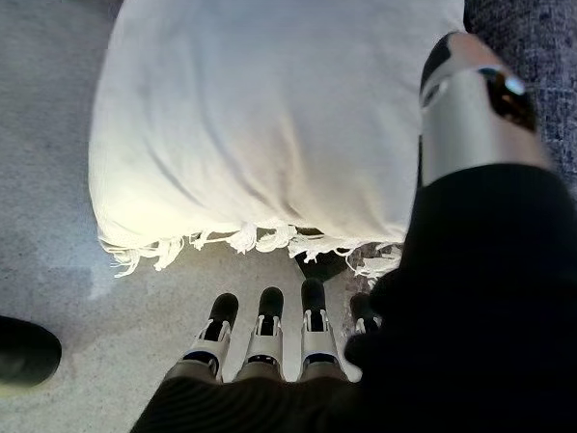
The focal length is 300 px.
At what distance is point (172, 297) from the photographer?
354 millimetres

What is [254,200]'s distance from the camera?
200mm

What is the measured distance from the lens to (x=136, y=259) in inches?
13.38

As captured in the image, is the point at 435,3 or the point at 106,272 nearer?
the point at 435,3

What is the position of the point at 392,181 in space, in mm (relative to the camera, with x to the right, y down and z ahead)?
(49, -16, 139)

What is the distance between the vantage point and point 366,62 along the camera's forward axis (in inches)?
5.02

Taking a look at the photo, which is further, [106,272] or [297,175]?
[106,272]

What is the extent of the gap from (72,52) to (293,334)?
0.443m

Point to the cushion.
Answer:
(265,114)

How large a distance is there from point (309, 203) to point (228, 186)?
0.063m

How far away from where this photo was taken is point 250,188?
0.194 metres

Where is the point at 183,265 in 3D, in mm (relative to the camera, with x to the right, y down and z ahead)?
(-129, 61, 367)

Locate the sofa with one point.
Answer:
(554, 66)

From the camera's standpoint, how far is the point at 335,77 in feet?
0.440

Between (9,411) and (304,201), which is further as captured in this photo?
(9,411)

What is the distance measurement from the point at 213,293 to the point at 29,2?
1.273 ft

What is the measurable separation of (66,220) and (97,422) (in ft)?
0.689

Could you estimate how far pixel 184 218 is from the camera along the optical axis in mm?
269

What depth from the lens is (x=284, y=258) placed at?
436mm
